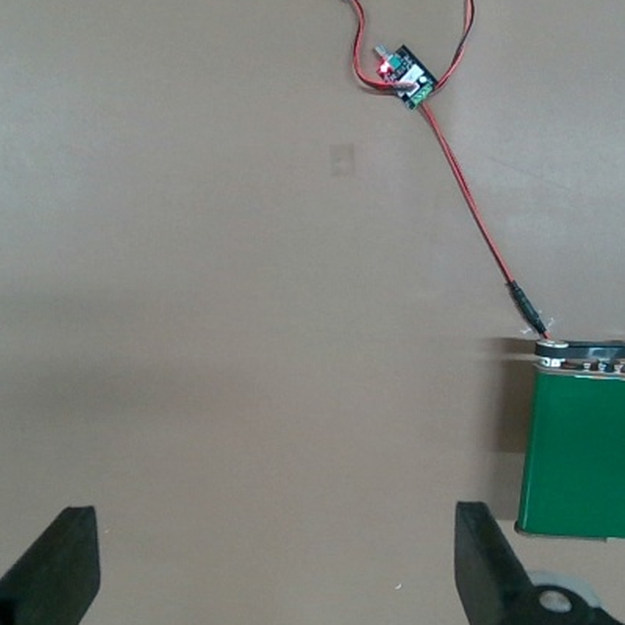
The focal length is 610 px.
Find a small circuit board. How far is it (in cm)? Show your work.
Pixel: (398, 66)
Edge pixels: (379, 47), (426, 98)
Span in the image = sqrt((426 - 379)^2 + (98 - 47)^2) = 69 px
Real span ≈ 6.4 cm
Distance = focal length * real span / span in the image = 610 * 6.4 / 69 = 56.6 cm
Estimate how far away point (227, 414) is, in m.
0.601
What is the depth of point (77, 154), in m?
0.567
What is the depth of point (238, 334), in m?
0.591
